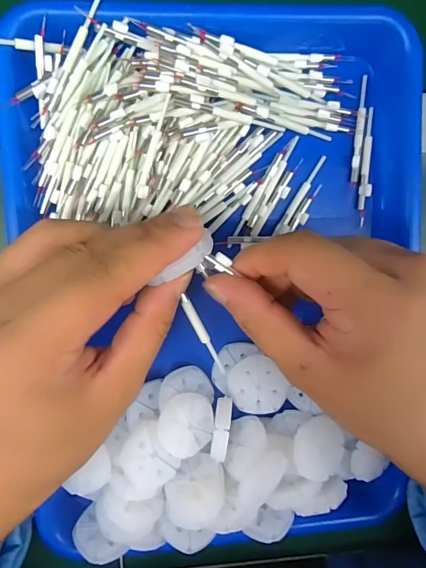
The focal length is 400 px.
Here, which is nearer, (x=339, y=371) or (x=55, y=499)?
(x=339, y=371)

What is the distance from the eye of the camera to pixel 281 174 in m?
0.26

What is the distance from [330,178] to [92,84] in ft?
0.52

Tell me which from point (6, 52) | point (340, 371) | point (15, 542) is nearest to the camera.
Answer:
point (340, 371)

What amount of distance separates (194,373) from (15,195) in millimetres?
152

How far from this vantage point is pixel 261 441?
25.3cm

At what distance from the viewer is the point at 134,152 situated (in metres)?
0.23

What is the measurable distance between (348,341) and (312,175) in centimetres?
13.7

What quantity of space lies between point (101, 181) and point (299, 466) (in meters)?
0.21

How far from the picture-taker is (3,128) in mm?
212

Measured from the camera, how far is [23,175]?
0.22m

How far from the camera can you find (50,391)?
0.15m

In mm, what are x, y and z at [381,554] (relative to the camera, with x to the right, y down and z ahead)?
(129, 208, 316)

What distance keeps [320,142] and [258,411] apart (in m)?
0.18

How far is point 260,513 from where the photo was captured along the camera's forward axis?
0.27 m

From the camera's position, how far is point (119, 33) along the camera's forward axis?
0.21 meters

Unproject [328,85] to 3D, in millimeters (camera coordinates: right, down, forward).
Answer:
(74, -128, 254)

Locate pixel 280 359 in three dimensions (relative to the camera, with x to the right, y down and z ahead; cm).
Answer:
(3.1, 3.5, 18.7)

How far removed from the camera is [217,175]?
24.7 centimetres

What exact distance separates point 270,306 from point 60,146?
0.480 ft

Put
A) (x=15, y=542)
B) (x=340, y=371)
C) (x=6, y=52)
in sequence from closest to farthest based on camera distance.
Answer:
1. (x=340, y=371)
2. (x=6, y=52)
3. (x=15, y=542)

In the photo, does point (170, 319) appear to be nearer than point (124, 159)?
Yes

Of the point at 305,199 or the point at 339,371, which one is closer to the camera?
the point at 339,371
